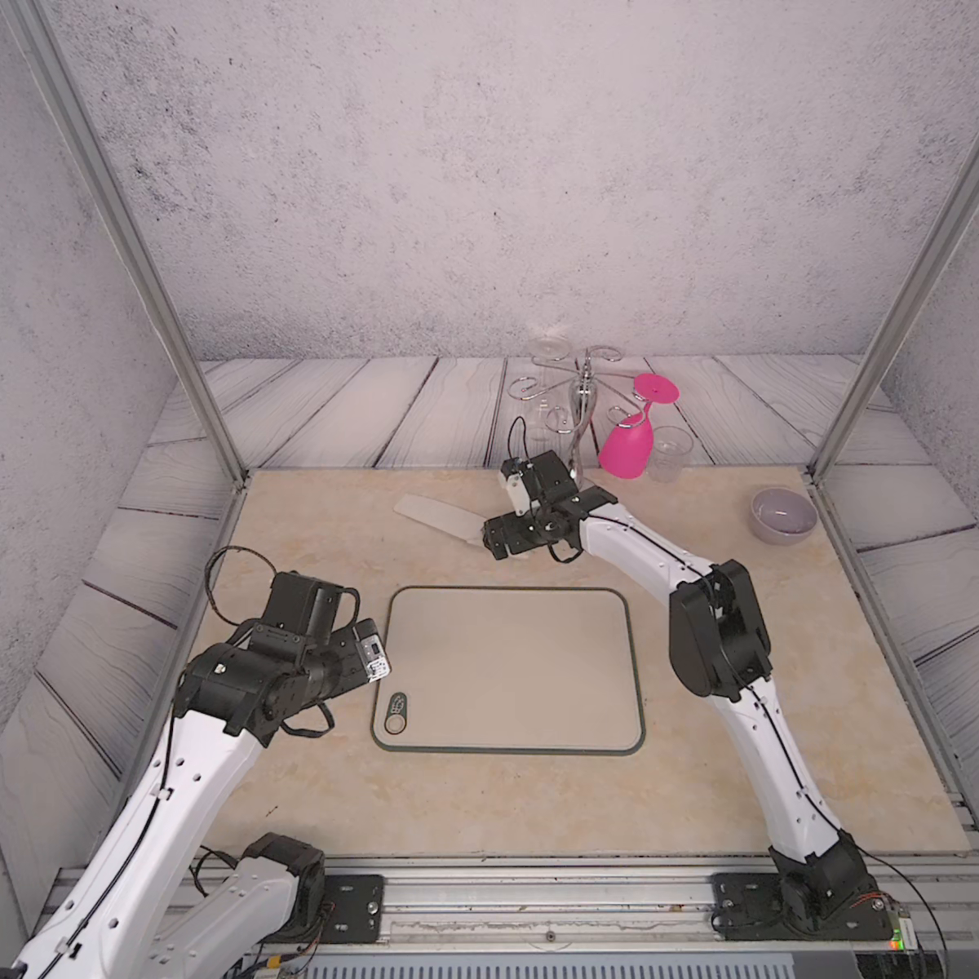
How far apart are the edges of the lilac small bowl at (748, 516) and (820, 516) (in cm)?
13.3
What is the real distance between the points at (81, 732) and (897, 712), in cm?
114.7
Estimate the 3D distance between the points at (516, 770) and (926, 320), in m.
0.931
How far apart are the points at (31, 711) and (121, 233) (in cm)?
65.4
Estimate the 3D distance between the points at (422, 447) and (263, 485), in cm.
33.0
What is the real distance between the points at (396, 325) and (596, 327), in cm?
33.8
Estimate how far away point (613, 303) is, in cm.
100.7
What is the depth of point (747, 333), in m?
1.048
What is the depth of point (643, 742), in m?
0.879
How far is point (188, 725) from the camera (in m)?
0.470
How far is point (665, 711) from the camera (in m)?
0.906
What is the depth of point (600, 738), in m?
0.881
